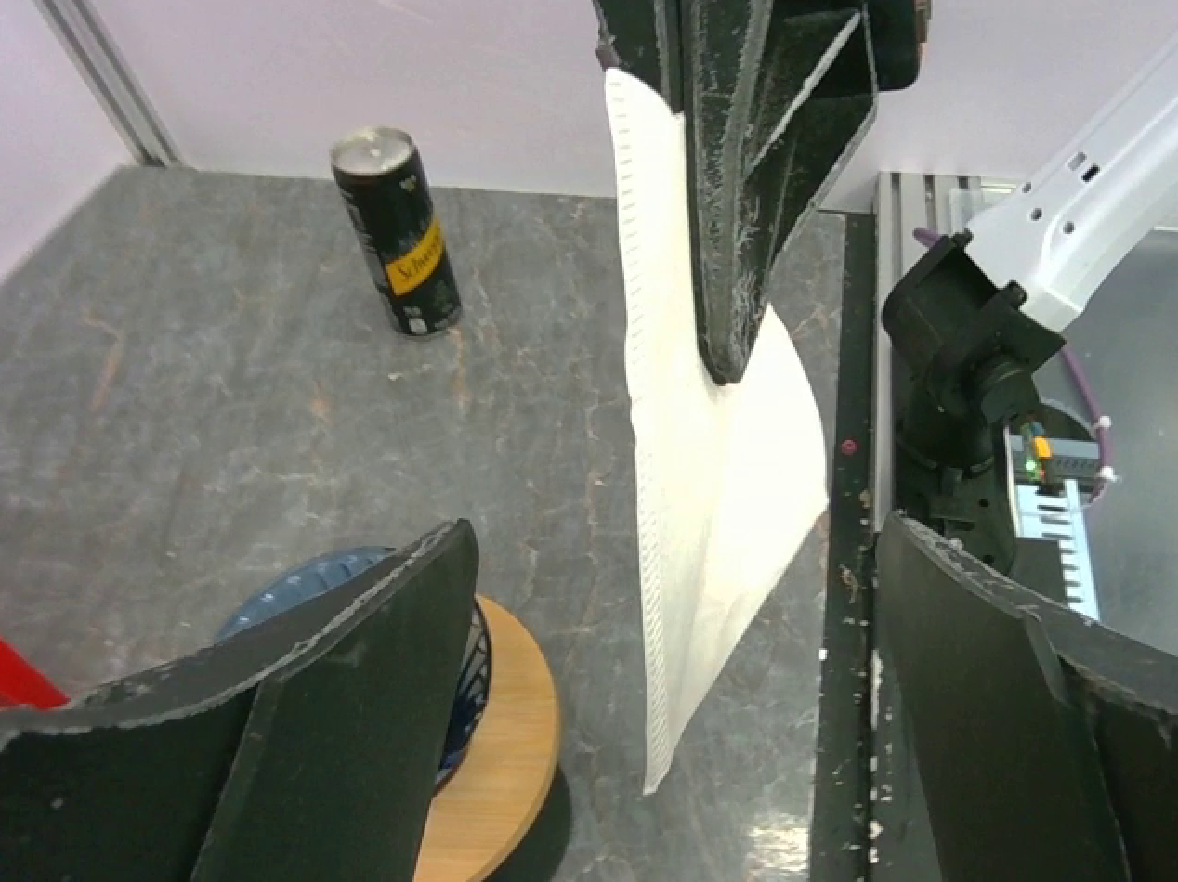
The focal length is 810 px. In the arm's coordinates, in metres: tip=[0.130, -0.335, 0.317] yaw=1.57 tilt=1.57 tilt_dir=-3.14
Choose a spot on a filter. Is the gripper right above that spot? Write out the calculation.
Filter: pixel (718, 455)
Going straight down, the gripper lands at: (677, 538)
Error right in the picture: about 0.008 m
Error up in the picture: about 0.017 m
Picture right, in the arm's axes = (cos(yaw), sin(yaw)) = (cos(1.57), sin(1.57)) = (0.001, 1.000)
Picture up, in the arm's axes = (-sin(yaw), cos(yaw)) = (-1.000, 0.001)
Move = error right * picture right + error up * picture up = 0.008 * (0.001, 1.000) + 0.017 * (-1.000, 0.001) = (-0.017, 0.008) m
New position = tip + move = (0.130, -0.335) + (-0.017, 0.008) = (0.113, -0.327) m
Length of the move = sqrt((-0.017)^2 + 0.008^2) = 0.019 m
Lined up (within 0.02 m)? 0.019 < 0.02, so yes
